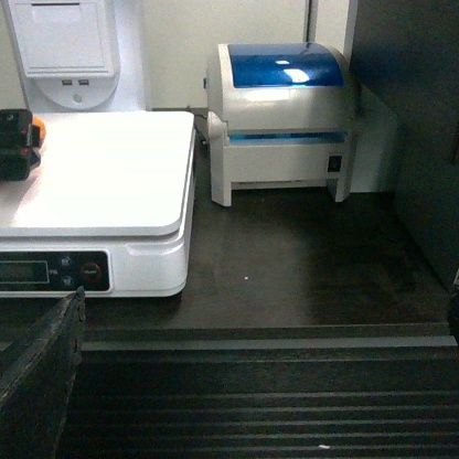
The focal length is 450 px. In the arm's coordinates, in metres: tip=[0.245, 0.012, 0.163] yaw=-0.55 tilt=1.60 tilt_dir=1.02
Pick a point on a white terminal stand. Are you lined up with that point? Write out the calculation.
White terminal stand: pixel (41, 238)
Spot straight below the gripper: below the image
Gap right in the image ≈ -0.156 m
Gap up in the image ≈ 0.221 m
Image right, in the arm's axes = (cos(yaw), sin(yaw)) = (cos(-0.55), sin(-0.55)) = (0.853, -0.523)
Image up, in the arm's axes = (-sin(yaw), cos(yaw)) = (0.523, 0.853)
Move = gap right · image right + gap up · image up = -0.156 · (0.853, -0.523) + 0.221 · (0.523, 0.853) = (-0.017, 0.270) m
Goal = tip + move = (0.245, 0.012) + (-0.017, 0.270) = (0.228, 0.282) m
Distance to move = √((-0.017)² + 0.270²) = 0.271 m
Lined up (within 0.02 m)? 0.271 ≥ 0.02, so no
